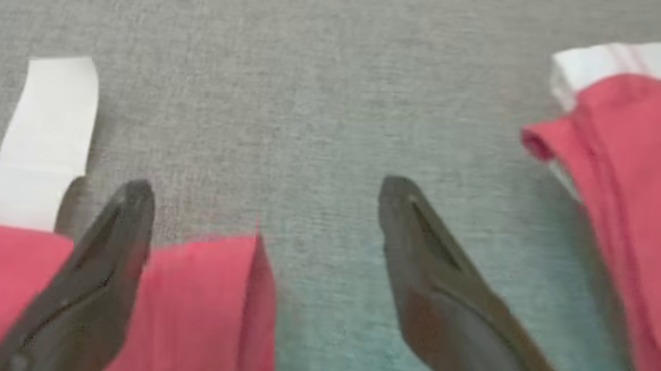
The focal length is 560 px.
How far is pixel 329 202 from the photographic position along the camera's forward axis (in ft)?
0.491

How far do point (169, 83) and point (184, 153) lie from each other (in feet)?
0.084

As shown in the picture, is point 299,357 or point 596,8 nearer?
point 299,357

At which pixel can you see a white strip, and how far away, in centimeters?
(39, 133), 14.6 centimeters

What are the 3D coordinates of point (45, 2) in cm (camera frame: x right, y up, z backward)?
(-9.4, 6.1, -17.3)

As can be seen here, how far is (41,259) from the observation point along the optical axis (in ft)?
0.410

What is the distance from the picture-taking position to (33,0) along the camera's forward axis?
173mm

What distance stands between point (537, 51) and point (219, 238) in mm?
121

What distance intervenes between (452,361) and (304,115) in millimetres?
97

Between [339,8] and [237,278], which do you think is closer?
[237,278]

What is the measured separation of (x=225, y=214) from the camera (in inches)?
5.65

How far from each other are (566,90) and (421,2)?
0.225 feet

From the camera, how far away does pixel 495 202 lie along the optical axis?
0.156 metres

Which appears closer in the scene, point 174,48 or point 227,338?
point 227,338

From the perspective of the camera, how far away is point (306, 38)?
17.7 cm

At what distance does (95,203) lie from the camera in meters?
0.140

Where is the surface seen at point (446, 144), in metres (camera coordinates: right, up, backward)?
(0.032, 0.012, -0.163)

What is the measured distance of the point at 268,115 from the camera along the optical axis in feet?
0.526
